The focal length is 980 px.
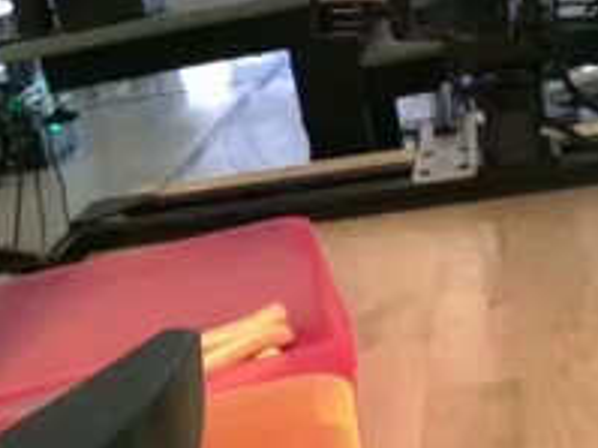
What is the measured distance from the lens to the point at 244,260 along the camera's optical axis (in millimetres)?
600

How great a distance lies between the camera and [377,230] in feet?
2.432

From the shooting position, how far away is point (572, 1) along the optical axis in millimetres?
566

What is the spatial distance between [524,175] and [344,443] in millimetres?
412

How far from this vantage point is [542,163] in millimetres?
755

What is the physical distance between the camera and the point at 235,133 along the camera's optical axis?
13.799 ft

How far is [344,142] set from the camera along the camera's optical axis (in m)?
1.148

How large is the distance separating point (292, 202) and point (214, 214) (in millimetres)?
70

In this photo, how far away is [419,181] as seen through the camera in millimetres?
773

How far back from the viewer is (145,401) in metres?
0.087

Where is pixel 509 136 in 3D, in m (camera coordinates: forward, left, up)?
(0.763, -0.168, 0.069)

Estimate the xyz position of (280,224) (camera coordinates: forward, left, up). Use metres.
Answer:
(0.590, 0.010, 0.000)

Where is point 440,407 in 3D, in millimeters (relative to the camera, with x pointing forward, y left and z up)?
(483, -71, -90)

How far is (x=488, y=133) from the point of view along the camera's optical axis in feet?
2.522

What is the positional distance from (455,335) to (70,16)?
0.795 meters

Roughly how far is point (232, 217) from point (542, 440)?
1.382ft

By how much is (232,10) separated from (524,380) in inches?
28.63
